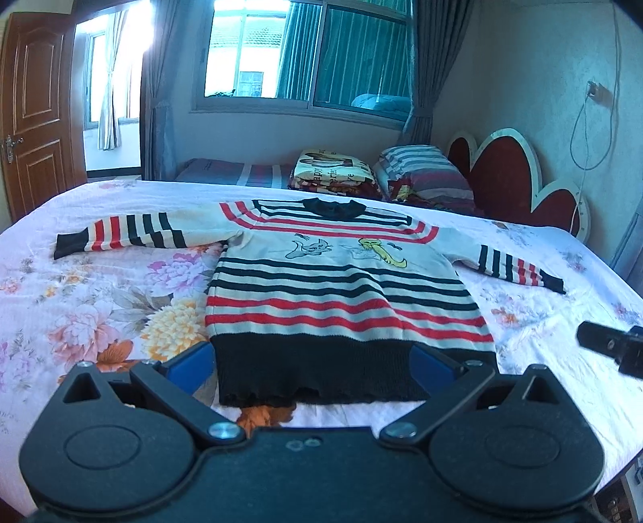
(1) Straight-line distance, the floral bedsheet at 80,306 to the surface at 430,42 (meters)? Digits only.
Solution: 2.40
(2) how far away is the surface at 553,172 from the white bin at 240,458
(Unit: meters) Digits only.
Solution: Not in view
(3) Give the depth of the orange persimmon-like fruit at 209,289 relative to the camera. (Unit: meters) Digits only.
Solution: No orange persimmon-like fruit visible
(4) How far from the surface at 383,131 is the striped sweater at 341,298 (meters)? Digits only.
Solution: 1.98
